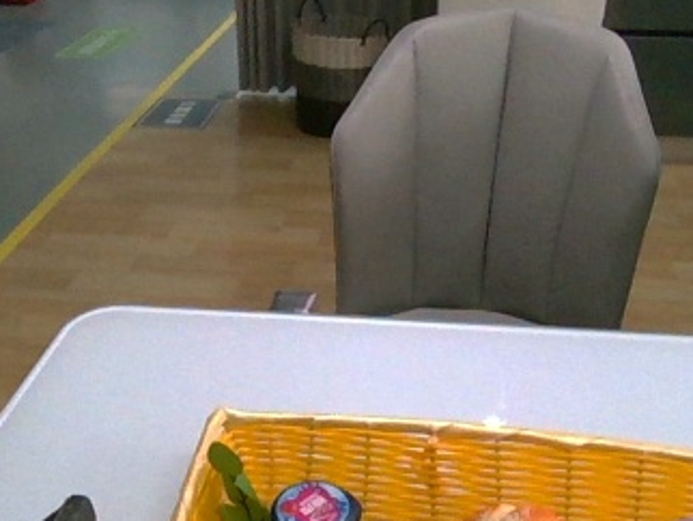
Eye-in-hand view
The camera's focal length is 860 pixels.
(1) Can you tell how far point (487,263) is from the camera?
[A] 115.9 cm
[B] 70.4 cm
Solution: A
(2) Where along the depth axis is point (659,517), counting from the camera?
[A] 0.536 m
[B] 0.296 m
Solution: A
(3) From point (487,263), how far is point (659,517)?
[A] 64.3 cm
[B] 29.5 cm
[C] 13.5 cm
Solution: A
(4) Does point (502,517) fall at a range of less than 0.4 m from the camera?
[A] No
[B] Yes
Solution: A
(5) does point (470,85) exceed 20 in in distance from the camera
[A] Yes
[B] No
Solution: A
